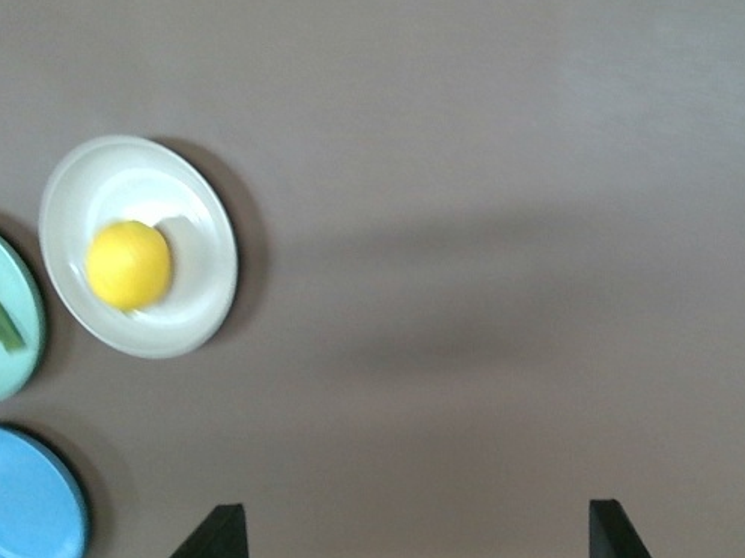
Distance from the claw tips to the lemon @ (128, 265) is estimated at 425 mm.
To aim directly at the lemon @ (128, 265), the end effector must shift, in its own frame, up.
